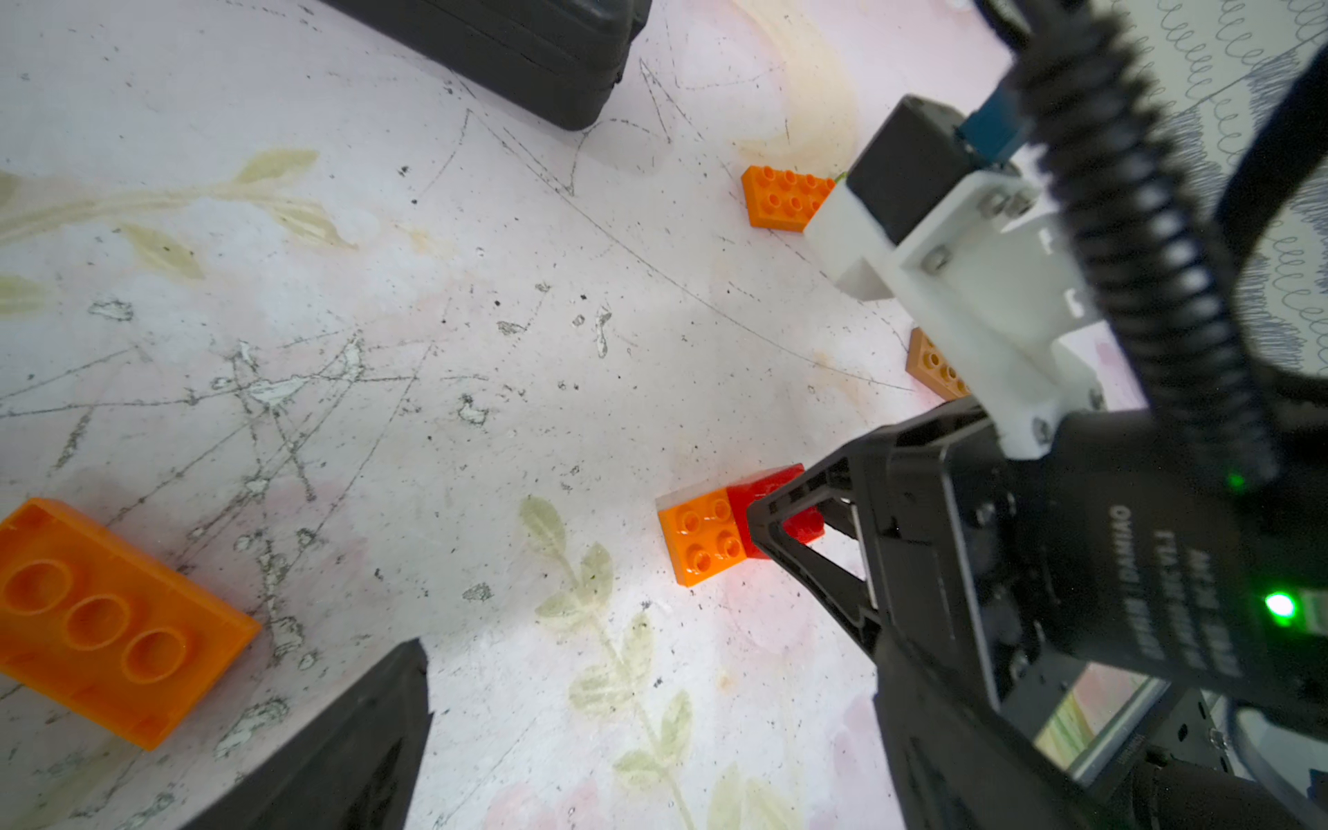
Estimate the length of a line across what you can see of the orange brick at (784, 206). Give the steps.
Actual size ~ 3.6 cm
Edge pixels: (781, 229), (789, 170)
Apparent size = sqrt((789 - 781)**2 + (229 - 170)**2) = 60 px
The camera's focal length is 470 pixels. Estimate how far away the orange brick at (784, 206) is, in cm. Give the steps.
Distance = focal length * actual size / apparent size = 470 * 3.6 / 60 = 28.2 cm
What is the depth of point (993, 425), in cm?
11.0
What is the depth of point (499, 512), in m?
0.182
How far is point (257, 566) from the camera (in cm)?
14.9
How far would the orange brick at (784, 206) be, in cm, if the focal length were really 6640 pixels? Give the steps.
Distance = focal length * actual size / apparent size = 6640 * 3.6 / 60 = 398.4 cm
